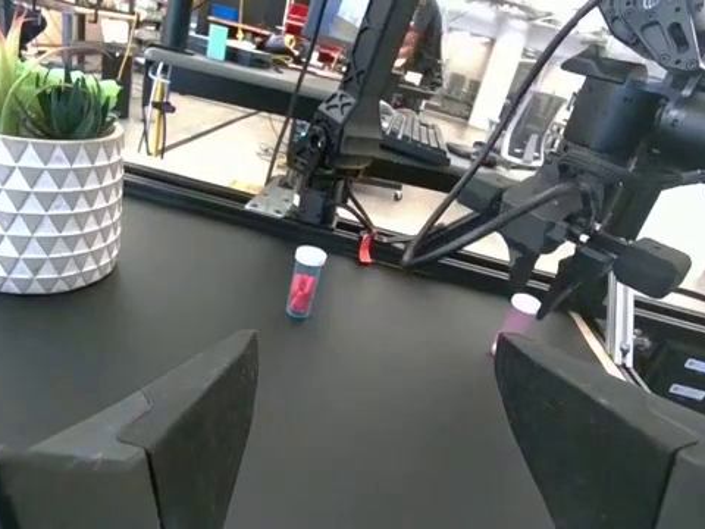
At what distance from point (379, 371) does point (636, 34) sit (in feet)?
1.002

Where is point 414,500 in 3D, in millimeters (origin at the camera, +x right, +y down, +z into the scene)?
(38, 143, 287)

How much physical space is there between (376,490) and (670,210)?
404.6cm

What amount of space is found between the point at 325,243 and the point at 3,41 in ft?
1.206

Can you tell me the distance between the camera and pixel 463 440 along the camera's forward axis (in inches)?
13.60

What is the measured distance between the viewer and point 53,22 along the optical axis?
3.607 meters

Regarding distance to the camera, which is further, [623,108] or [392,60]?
[392,60]

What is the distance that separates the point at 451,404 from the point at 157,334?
23.7 cm

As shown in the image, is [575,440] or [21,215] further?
[21,215]

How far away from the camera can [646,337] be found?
0.607 m

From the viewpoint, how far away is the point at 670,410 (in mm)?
70

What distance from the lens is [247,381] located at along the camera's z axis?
9.6 centimetres

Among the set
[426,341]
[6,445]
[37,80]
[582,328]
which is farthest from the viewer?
[582,328]

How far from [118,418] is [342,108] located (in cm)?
51.2

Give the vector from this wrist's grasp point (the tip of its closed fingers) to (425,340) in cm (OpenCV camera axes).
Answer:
(6.2, 5.2, 34.5)

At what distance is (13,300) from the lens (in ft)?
1.159

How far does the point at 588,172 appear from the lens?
36.7cm

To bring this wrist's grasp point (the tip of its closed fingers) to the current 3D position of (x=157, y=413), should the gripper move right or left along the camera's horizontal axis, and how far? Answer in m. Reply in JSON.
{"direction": "left", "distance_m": 0.034}

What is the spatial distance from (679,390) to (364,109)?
52.8 centimetres

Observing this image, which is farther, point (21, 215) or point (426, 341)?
point (426, 341)

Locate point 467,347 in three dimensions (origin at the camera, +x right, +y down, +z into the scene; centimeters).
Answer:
(11.0, 8.0, 46.1)

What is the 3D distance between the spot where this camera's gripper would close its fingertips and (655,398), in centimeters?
5.4

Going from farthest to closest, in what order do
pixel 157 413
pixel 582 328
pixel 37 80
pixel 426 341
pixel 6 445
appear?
1. pixel 582 328
2. pixel 426 341
3. pixel 37 80
4. pixel 6 445
5. pixel 157 413

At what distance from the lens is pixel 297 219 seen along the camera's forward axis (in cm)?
60.1

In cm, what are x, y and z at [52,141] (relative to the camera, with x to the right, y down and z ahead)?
(-20.8, -8.5, 32.0)

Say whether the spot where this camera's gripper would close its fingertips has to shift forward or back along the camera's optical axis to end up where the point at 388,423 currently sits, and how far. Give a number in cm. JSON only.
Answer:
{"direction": "forward", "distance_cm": 23.2}

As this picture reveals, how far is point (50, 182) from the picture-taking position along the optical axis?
0.330 m
